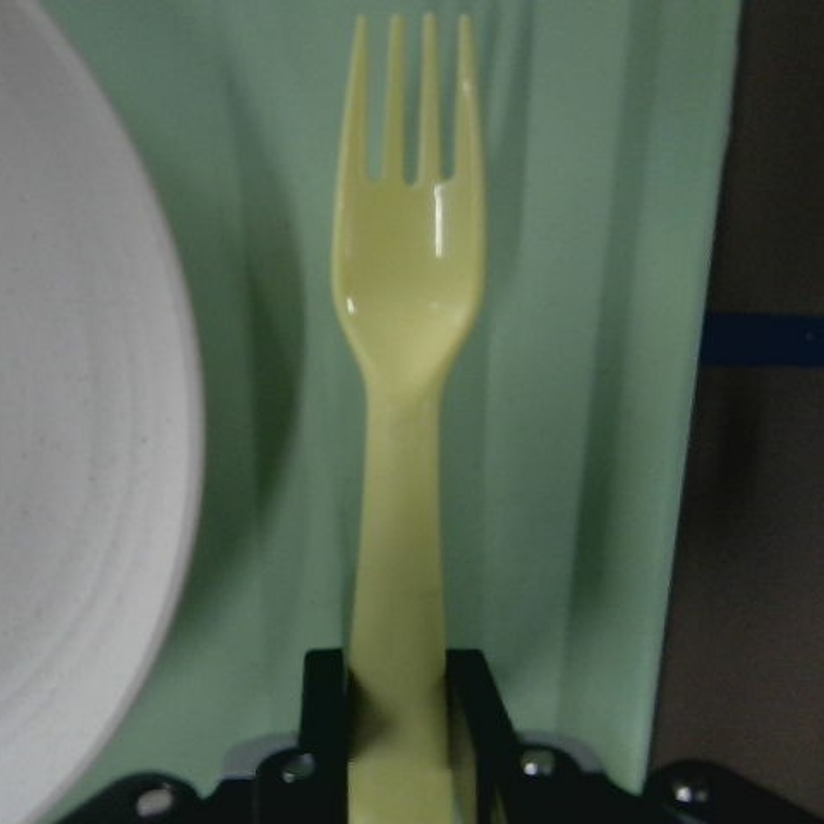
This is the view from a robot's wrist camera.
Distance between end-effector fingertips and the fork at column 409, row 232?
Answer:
approx. 0.092 metres
